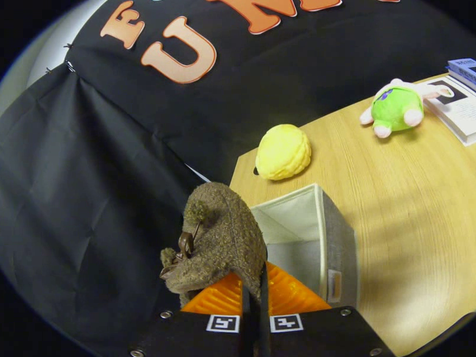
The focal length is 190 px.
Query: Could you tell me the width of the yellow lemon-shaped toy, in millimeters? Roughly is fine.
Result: 139 millimeters
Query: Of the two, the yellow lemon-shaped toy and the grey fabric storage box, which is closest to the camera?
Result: the grey fabric storage box
